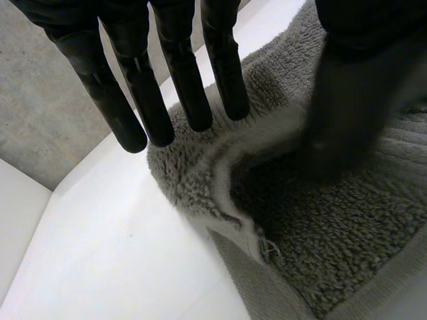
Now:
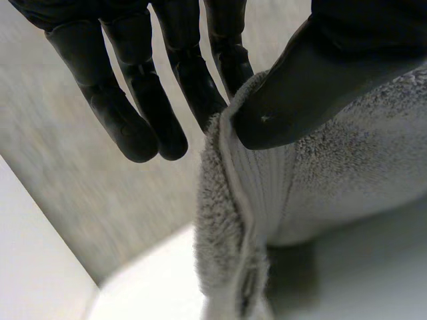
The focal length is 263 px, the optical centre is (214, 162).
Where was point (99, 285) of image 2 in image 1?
[53, 190]
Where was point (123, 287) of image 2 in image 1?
[73, 183]
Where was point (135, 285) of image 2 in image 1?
[84, 176]
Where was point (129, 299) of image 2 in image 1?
[78, 190]
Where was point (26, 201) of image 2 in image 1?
out of view
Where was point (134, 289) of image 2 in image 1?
[83, 180]
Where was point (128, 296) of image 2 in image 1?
[77, 188]
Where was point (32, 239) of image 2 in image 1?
out of view
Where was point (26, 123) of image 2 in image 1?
out of view
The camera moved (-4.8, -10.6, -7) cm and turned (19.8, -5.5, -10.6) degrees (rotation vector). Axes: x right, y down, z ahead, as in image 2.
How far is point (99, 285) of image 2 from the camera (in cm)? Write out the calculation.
Same point in image 1: (53, 190)
Lens distortion: small
Corrected for the turn = (53, 190) rotated by (-19.8, 5.5, 10.6) degrees = (64, 254)
Shift in x = 64 - 99 = -35 px
Pixels from centre = 64 - 214 = -150 px
Depth = (focal length × move right - pixels from centre × move ahead) / shift = (263 × (-4.8) - (-150) × (-7)) / (-35) = (-1262.4 - 1050) / (-35) = -2312.4 / (-35) = 66.1 cm
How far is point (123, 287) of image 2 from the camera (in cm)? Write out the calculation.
Same point in image 1: (73, 183)
Lens distortion: small
Corrected for the turn = (73, 183) rotated by (-19.8, 5.5, 10.6) degrees = (85, 251)
Shift in x = 85 - 123 = -38 px
Pixels from centre = 85 - 214 = -129 px
Depth = (focal length × move right - pixels from centre × move ahead) / shift = (263 × (-4.8) - (-129) × (-7)) / (-38) = (-1262.4 - 903) / (-38) = -2165.4 / (-38) = 57.0 cm
